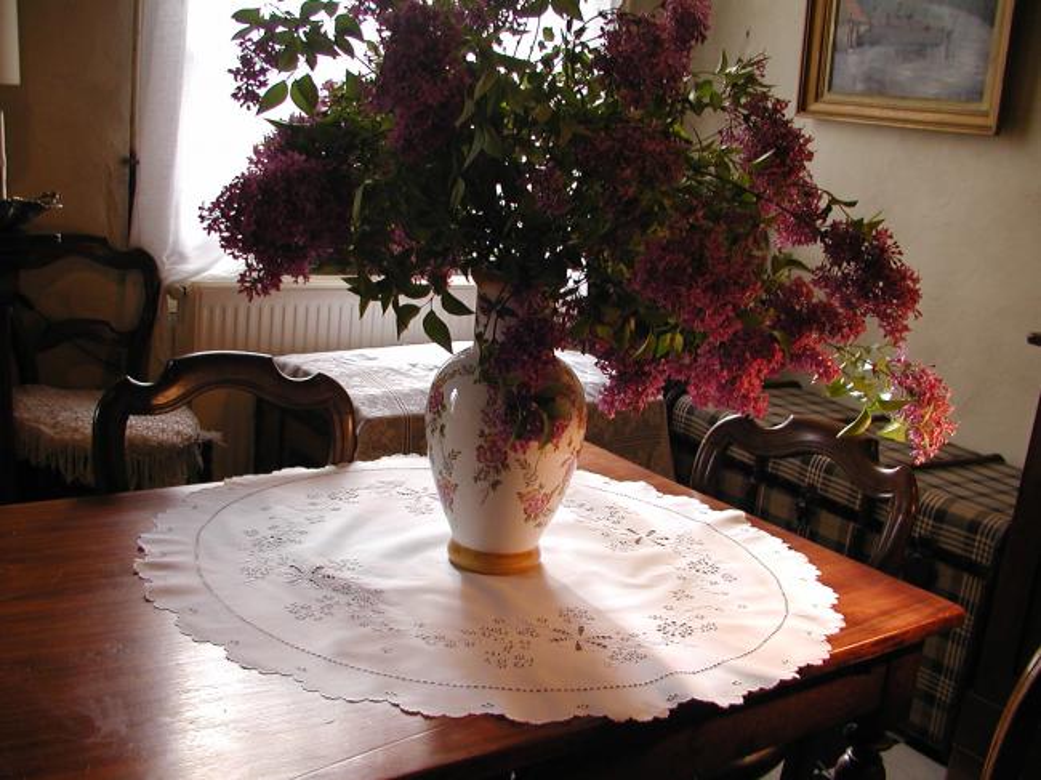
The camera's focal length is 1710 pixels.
<question>Depth reading at the ceramic vase seen at x=494, y=460 (meters)? Round it. Just the number.</question>
<answer>2.1</answer>
<question>Judging by the image, how wide do you think the ceramic vase seen at x=494, y=460 is (meters)? Round it. Just the number.</question>
<answer>0.2</answer>
<question>Estimate the actual length of the round table centre cloth seen at x=487, y=635. Report lengths in meters. Round it. Just the number.</question>
<answer>0.9</answer>
<question>which one closer to camera, the white radiator seen at x=281, y=335 or the chair backrest seen at x=210, y=378?</question>
<answer>chair backrest</answer>
<question>What depth would a depth sensor at the camera report for the pink lilac blossom seen at x=281, y=215 (meters)? Round it. Just the number.</question>
<answer>2.0</answer>
